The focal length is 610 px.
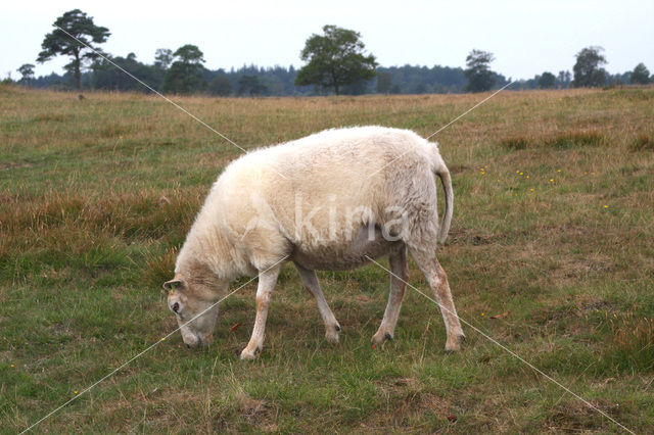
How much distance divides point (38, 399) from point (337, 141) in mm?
3217

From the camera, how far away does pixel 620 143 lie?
10438mm

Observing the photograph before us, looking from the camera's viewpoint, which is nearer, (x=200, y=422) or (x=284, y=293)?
(x=200, y=422)

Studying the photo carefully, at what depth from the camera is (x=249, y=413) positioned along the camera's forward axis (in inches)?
162

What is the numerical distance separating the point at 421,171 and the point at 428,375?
5.73 feet

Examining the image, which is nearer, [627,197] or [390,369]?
[390,369]

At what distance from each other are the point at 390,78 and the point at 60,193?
7077 centimetres

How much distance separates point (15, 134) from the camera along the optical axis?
48.1ft

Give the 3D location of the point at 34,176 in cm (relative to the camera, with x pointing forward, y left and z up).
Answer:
(1112, 531, 75)

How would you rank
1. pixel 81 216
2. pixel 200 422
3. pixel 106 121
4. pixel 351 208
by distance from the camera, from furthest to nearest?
pixel 106 121, pixel 81 216, pixel 351 208, pixel 200 422

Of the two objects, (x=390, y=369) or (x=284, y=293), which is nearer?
(x=390, y=369)

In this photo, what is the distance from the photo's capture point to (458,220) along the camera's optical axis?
8.27m

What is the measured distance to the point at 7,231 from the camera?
304 inches

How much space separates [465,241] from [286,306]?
101 inches

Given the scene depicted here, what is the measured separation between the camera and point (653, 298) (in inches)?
209

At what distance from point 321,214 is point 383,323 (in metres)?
1.25

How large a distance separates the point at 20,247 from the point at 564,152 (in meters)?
8.47

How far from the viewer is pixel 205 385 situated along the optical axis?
4.64m

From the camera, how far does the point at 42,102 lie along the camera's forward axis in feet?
68.0

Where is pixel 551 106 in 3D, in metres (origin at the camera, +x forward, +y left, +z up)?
(15.16, -5.54, 2.74)

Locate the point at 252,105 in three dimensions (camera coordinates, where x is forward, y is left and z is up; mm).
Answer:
(20203, 2441, 3686)

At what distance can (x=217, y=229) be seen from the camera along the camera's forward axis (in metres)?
5.74

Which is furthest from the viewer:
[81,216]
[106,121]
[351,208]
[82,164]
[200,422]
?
[106,121]
